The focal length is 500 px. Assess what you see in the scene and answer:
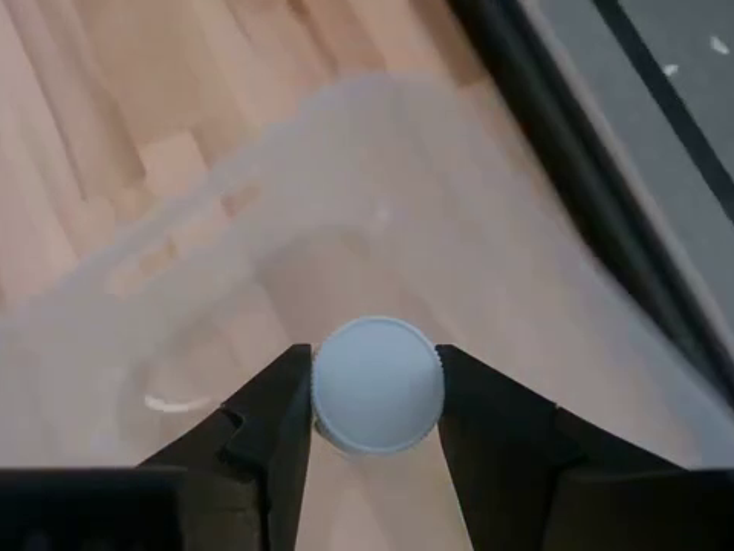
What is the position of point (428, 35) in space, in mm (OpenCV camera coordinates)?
(28, -110, 231)

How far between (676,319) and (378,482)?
0.138m

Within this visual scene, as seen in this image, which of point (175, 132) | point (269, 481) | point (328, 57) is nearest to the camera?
point (269, 481)

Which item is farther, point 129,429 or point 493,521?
point 129,429

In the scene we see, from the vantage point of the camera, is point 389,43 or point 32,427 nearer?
point 32,427

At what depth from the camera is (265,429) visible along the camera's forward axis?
6.6cm

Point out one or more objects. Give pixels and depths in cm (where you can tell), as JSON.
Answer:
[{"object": "empty clear bin", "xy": [488, 244]}, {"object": "medicine bottle", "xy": [378, 384], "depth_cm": 9.5}]

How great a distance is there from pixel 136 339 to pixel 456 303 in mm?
125

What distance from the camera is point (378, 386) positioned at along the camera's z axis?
0.095 metres

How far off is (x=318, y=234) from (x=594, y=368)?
0.411ft

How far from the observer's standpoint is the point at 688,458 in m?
0.209

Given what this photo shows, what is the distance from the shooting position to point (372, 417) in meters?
0.093

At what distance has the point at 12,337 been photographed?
0.171 m

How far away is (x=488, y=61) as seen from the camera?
9.01 inches

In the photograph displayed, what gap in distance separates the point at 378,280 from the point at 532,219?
76 mm

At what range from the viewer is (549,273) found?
0.217m

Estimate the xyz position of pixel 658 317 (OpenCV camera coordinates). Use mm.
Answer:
(121, 18, 214)

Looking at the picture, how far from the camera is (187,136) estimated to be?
19.9 cm
